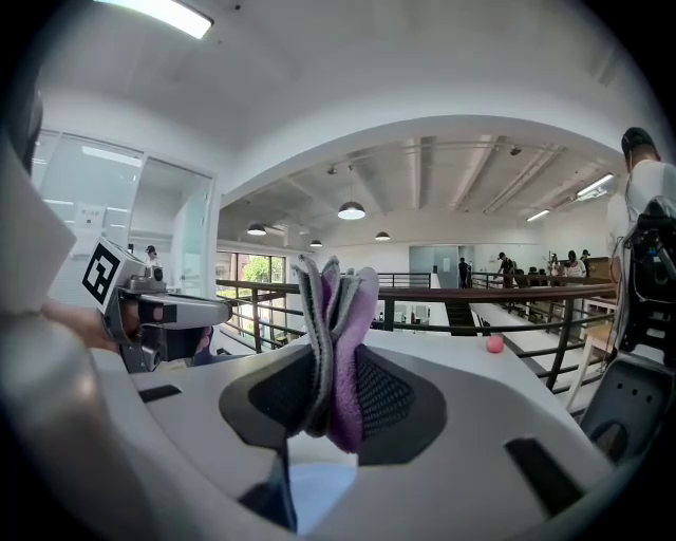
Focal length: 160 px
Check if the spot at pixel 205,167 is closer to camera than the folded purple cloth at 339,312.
No
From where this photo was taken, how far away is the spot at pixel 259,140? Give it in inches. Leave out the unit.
63.8
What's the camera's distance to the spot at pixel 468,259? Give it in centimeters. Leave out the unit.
490.6
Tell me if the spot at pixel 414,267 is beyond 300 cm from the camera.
Yes
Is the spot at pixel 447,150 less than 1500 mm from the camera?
No
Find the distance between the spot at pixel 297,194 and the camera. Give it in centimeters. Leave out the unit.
465.8
